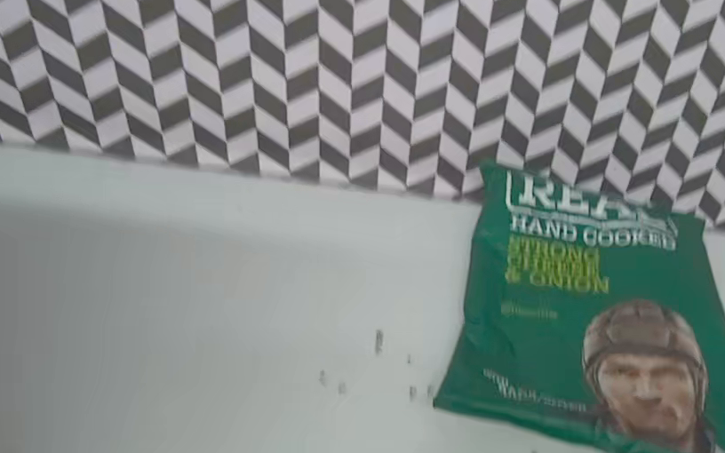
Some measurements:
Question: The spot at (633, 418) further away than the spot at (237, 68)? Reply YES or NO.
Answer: NO.

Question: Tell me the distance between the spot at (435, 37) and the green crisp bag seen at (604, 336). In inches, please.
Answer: ~9.2 inches.

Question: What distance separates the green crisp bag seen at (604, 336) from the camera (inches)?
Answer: ~13.6 inches.

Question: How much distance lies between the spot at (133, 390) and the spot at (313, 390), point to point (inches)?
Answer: ~3.6 inches.

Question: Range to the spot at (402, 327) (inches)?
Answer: ~15.1 inches.

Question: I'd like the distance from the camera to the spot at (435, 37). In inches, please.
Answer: ~17.3 inches.

